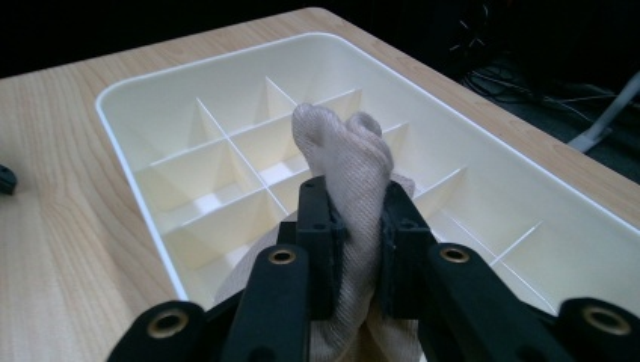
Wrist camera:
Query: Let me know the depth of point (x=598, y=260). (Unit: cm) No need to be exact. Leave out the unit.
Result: 18
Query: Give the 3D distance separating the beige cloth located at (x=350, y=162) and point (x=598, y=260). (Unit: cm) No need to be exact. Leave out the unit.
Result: 18
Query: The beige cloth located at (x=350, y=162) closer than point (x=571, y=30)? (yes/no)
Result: Yes.
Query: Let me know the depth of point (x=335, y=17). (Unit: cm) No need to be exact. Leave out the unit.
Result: 50
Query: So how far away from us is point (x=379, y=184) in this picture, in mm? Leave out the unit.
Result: 89
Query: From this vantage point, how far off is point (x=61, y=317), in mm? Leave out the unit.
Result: 192
